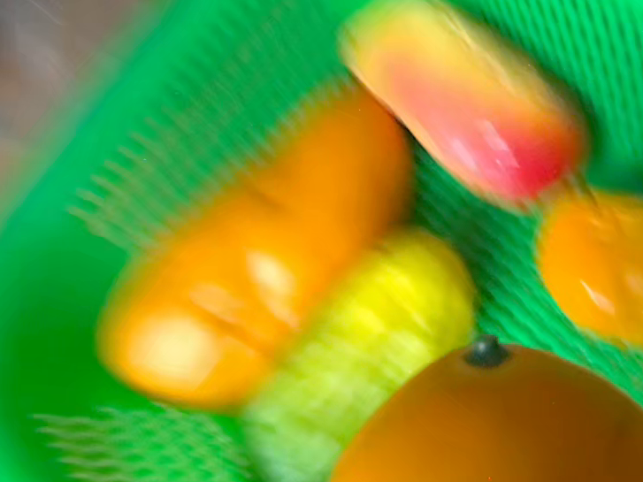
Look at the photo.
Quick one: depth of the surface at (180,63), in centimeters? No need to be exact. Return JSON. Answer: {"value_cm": 27}
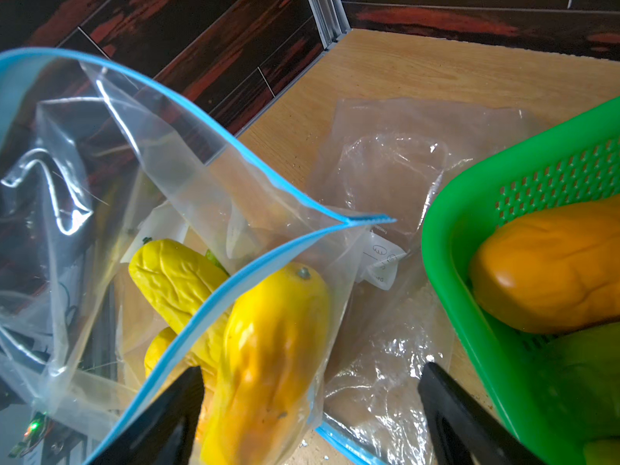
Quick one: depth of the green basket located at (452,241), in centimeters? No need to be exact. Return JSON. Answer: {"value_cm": 18}
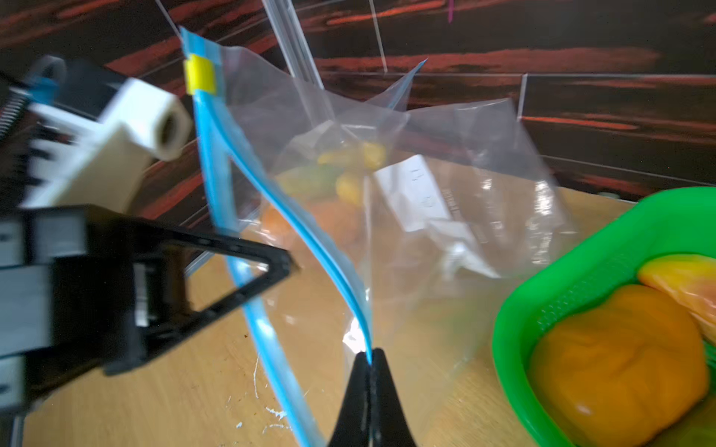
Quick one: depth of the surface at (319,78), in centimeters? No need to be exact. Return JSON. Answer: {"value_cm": 59}
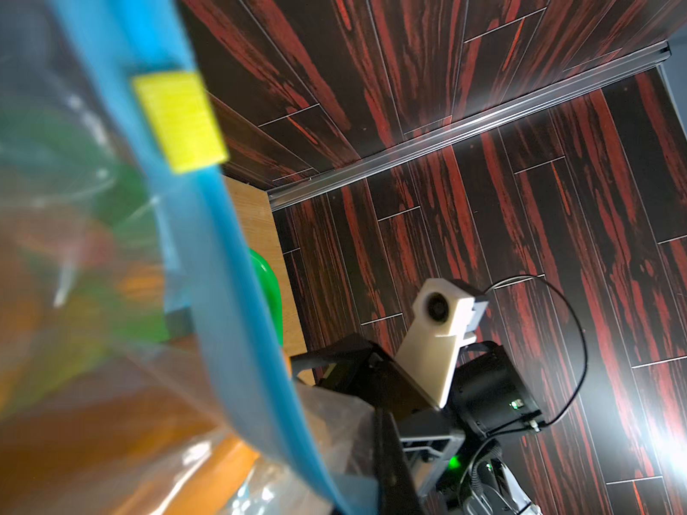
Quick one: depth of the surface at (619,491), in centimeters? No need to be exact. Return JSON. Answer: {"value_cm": 56}
